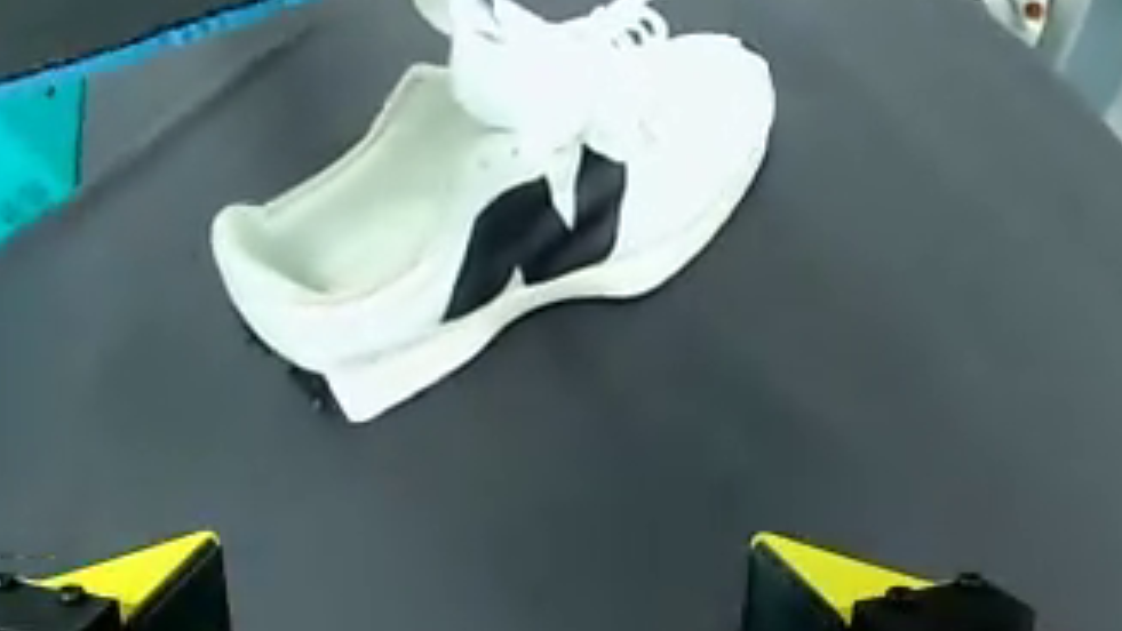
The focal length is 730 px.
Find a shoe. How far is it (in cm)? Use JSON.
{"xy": [550, 169], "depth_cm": 30.5}
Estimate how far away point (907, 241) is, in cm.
33.4
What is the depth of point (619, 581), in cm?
28.8
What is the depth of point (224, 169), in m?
0.469
